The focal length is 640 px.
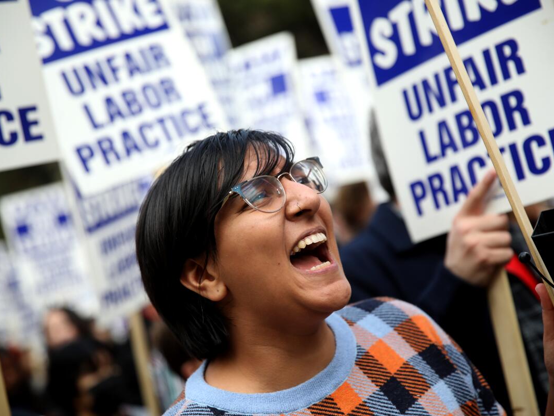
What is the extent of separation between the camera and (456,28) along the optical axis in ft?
7.60

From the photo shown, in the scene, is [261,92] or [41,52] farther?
[261,92]

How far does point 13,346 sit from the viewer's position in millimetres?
8992

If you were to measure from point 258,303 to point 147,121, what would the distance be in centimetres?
234

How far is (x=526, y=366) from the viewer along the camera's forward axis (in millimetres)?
2164

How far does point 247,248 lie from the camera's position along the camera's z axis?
1.69 metres

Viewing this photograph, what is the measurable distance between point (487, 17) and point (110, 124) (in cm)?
230

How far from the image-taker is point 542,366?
232 cm

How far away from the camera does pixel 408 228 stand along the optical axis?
2546 millimetres

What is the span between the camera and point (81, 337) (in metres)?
5.85

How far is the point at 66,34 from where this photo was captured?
12.1 feet

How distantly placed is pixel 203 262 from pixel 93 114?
2.23 meters

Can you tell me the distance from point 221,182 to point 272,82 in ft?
15.4

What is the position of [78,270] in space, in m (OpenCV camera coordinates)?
(-2.85, 0.89, 9.13)

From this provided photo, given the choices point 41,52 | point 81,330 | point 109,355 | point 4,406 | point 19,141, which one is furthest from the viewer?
point 81,330

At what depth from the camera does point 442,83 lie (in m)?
2.38

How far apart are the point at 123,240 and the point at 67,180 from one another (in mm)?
1321

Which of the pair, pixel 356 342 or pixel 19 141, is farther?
pixel 19 141

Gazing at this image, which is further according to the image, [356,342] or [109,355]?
[109,355]

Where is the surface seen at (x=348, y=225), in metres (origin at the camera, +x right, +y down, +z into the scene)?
(0.63, 0.16, 5.57)

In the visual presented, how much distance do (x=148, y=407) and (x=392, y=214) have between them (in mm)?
2882

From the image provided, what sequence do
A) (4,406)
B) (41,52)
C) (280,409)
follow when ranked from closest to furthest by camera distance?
1. (280,409)
2. (4,406)
3. (41,52)

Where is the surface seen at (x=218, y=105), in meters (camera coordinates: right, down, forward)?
(-0.36, -0.64, 3.94)
